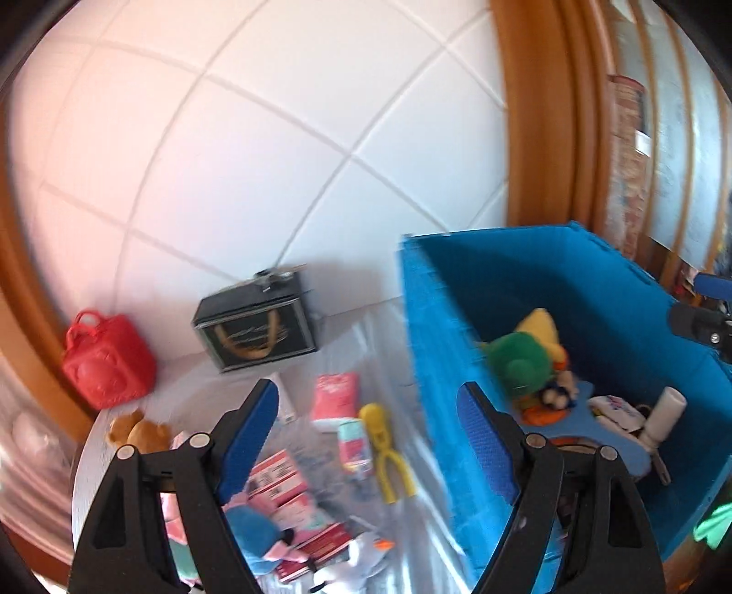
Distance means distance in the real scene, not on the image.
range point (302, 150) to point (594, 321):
28 inches
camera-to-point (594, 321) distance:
16 inches
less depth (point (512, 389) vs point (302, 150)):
Point (512, 389)
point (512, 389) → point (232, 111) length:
30 inches
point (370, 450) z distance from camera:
18 inches
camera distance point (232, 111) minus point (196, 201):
-4 inches
